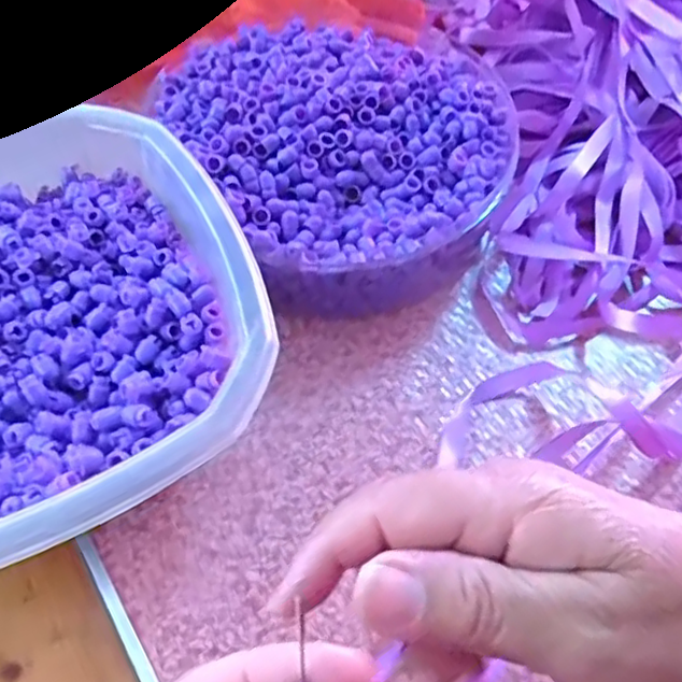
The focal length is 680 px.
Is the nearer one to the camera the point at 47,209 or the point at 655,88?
the point at 47,209

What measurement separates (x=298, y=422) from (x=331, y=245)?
8.5cm

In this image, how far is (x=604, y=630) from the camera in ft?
0.525

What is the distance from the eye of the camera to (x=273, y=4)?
432 mm

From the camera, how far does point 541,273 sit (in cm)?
36.2

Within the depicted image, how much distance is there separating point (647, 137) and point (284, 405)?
0.271m

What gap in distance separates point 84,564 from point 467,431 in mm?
177

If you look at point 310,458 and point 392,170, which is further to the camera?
point 392,170

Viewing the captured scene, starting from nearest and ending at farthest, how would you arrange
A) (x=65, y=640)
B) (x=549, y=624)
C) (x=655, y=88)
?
1. (x=549, y=624)
2. (x=65, y=640)
3. (x=655, y=88)

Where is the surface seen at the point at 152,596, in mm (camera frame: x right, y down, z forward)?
(-77, 104, 275)

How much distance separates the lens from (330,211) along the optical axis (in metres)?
0.340

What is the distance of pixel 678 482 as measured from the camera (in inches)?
12.06

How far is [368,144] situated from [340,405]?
13.7cm

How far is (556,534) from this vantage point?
16.8 centimetres

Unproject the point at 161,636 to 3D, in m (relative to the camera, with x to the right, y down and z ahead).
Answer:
(-0.071, 0.117, 0.267)

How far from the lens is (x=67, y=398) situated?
27.3 centimetres

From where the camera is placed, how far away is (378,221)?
334mm

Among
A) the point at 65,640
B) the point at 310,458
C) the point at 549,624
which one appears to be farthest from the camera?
the point at 310,458

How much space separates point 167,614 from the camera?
272 mm

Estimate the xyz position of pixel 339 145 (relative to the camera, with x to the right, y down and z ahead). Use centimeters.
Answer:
(-0.1, -10.1, 35.0)

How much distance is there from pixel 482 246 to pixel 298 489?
0.176 meters

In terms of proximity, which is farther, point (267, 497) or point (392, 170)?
point (392, 170)

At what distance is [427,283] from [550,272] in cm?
7.0
